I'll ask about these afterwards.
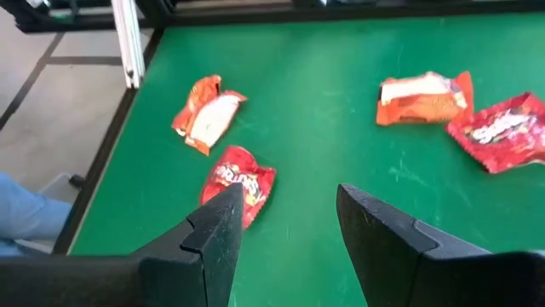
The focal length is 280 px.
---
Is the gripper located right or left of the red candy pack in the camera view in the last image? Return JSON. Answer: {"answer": "left"}
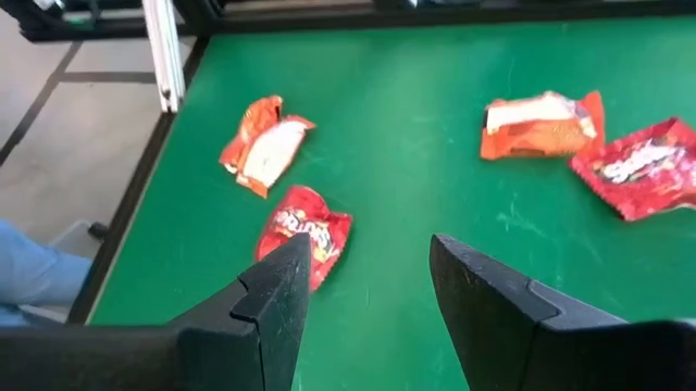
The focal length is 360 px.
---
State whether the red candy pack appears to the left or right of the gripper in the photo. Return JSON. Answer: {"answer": "right"}
